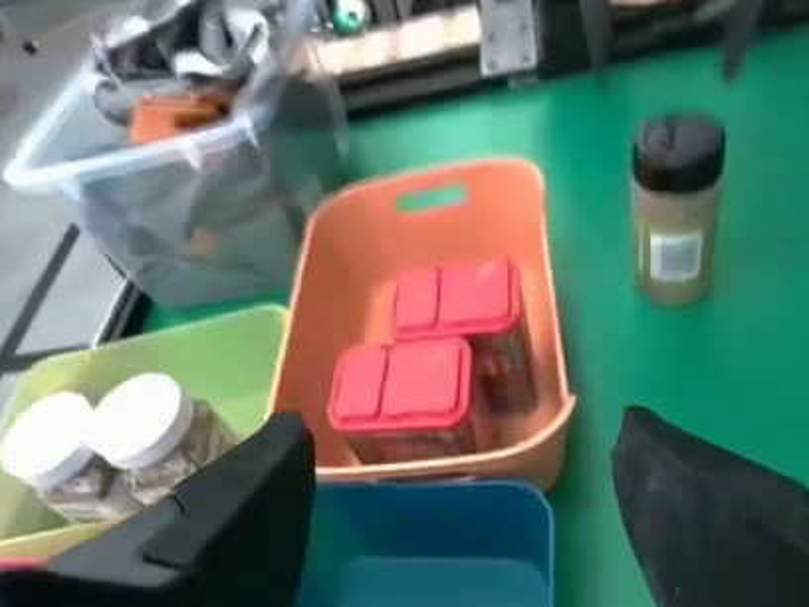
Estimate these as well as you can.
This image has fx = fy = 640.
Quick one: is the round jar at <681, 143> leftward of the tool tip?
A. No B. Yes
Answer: A. No
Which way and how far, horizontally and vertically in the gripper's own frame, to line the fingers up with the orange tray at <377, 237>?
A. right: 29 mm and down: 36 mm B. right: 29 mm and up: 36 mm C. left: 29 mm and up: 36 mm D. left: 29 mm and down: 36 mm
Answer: D. left: 29 mm and down: 36 mm
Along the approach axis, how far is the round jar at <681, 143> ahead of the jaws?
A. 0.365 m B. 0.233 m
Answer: B. 0.233 m
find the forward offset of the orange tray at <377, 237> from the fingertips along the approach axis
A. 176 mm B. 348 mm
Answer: B. 348 mm
